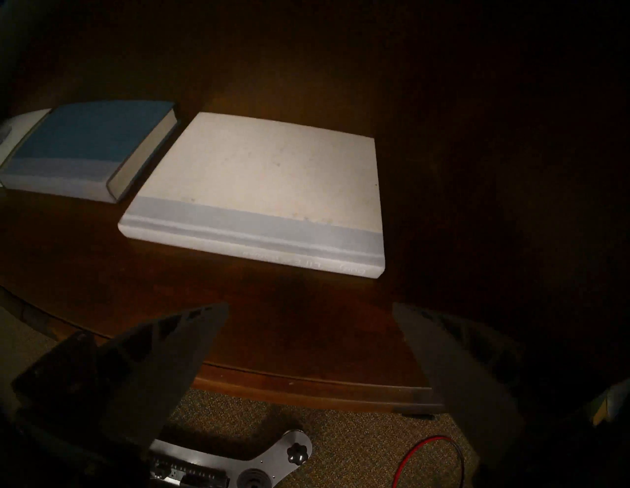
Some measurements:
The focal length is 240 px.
Prompt: will need to grip the plain white book @ (244, 187), how wide is it
(Unit: cm) Return JSON.
Response: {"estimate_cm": 23.6}

